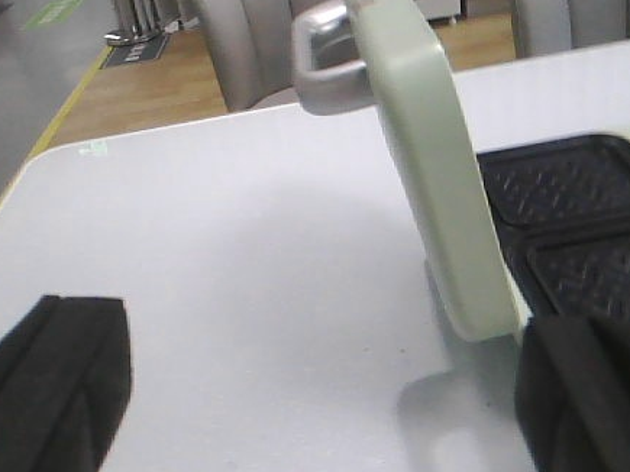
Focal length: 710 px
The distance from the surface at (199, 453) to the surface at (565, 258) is 26.1 cm.
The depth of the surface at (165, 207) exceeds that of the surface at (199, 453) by 27.1 cm.
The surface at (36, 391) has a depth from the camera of 8.6 cm.
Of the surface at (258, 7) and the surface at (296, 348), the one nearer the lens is the surface at (296, 348).
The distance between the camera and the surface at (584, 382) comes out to 9.0 cm.
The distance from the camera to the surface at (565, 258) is 45.5 cm.
